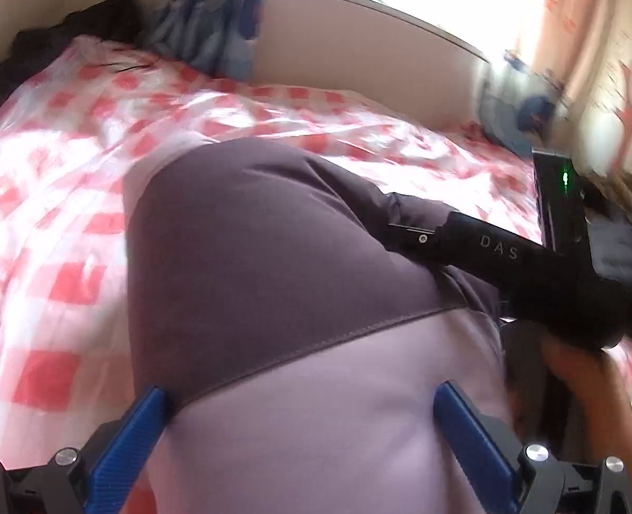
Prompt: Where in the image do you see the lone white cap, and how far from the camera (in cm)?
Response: lone white cap not found

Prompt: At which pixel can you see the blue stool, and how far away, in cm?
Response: no blue stool in view

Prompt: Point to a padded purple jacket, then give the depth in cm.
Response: (278, 271), 12.5 centimetres

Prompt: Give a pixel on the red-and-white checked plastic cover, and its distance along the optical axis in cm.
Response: (37, 239), 27.5 centimetres

